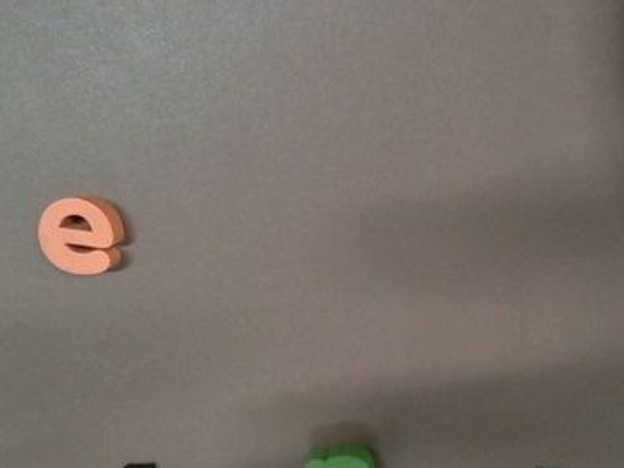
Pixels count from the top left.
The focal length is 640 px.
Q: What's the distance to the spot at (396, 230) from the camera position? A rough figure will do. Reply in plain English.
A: 21 cm or so.
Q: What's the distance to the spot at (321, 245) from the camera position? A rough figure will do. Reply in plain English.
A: 21 cm or so.
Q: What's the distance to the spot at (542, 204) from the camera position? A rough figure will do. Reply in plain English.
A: 20 cm or so.
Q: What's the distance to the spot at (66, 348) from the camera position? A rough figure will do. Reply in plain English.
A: 23 cm or so.
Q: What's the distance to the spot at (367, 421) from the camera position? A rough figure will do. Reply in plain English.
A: 22 cm or so.
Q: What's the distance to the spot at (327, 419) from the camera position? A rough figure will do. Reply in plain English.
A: 22 cm or so.
